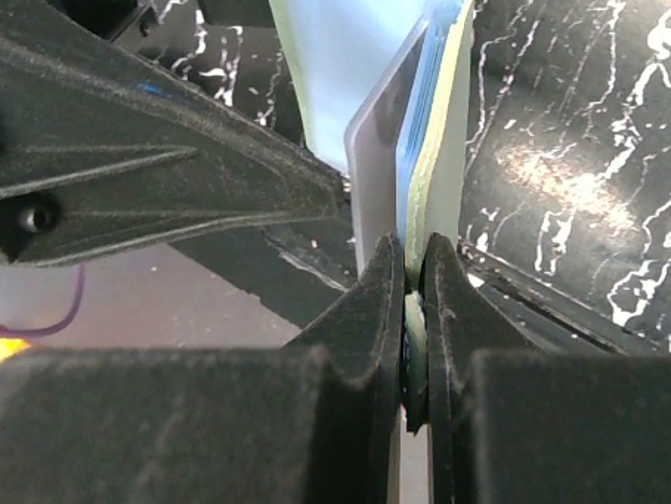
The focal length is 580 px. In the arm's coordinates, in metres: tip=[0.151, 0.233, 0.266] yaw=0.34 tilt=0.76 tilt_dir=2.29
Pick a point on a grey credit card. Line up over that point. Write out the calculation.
Grey credit card: pixel (371, 136)
Where the gripper would land: (549, 144)
Offset right in the picture ≈ -0.012 m
Offset up in the picture ≈ 0.030 m
Picture right, in the arm's axes = (cos(yaw), sin(yaw)) = (cos(0.34), sin(0.34)) = (0.943, 0.333)
Picture up, in the arm's axes = (-sin(yaw), cos(yaw)) = (-0.333, 0.943)
Move = offset right × picture right + offset up × picture up = -0.012 × (0.943, 0.333) + 0.030 × (-0.333, 0.943) = (-0.021, 0.024) m
Target = tip + move = (0.151, 0.233) + (-0.021, 0.024) = (0.130, 0.257) m
Length of the move = √((-0.021)² + 0.024²) = 0.032 m
Lined up before the move (within 0.02 m)? 0.032 ≥ 0.02, so no
